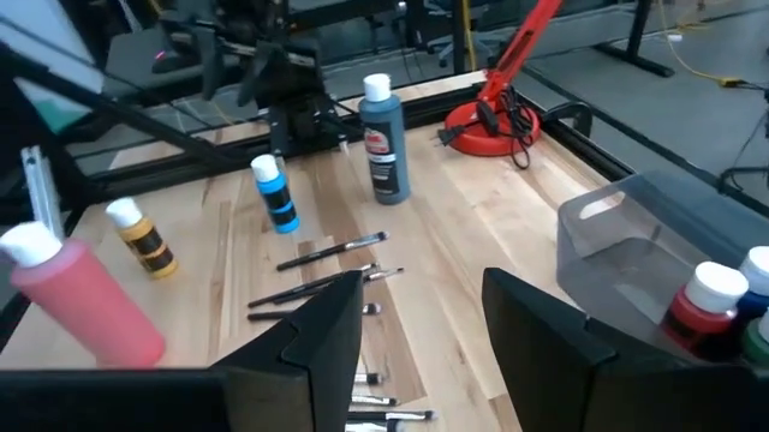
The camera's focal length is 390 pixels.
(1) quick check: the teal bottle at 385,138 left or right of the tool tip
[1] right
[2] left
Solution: 2
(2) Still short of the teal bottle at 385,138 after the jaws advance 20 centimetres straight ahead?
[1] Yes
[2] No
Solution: 1
